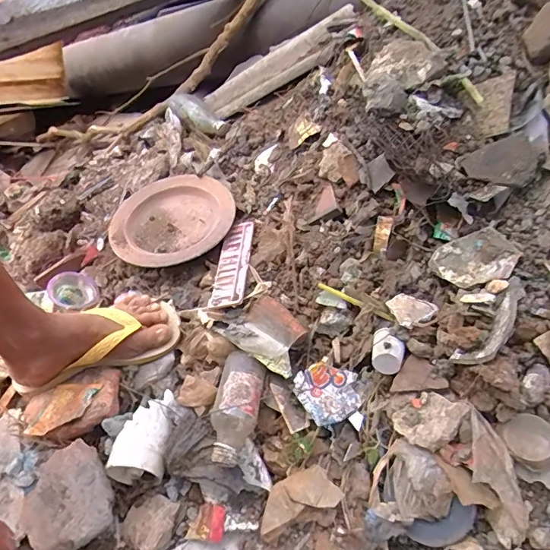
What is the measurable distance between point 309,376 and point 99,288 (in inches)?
14.97

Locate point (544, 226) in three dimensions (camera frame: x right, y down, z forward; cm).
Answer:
(27.8, -5.1, 46.6)

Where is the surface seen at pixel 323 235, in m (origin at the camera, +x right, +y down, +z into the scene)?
(0.064, -0.053, 0.603)

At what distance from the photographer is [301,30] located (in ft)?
2.815

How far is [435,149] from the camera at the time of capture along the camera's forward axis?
0.471 meters

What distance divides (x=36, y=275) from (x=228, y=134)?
17.17 inches

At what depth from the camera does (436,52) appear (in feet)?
1.688

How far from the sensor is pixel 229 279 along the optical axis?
24.09 inches

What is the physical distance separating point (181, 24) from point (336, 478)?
1112 millimetres

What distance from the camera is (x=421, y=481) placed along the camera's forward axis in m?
0.435

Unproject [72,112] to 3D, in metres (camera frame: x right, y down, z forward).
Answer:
(-0.709, -0.568, 1.579)

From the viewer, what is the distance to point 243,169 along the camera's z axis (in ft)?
2.590

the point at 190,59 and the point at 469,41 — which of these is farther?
the point at 190,59

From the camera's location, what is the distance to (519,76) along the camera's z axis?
1.584 ft

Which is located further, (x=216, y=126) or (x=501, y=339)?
(x=216, y=126)

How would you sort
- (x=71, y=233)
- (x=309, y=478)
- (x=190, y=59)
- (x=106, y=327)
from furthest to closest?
1. (x=190, y=59)
2. (x=71, y=233)
3. (x=106, y=327)
4. (x=309, y=478)

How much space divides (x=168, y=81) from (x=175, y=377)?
859 mm

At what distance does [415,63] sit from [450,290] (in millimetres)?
265

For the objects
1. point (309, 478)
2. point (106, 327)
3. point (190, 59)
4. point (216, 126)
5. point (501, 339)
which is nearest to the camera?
point (501, 339)

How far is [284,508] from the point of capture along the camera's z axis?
46.5 centimetres

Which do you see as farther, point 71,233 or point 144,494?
point 71,233

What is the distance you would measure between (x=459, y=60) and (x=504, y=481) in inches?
17.03

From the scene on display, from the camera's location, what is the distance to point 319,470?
0.503 m
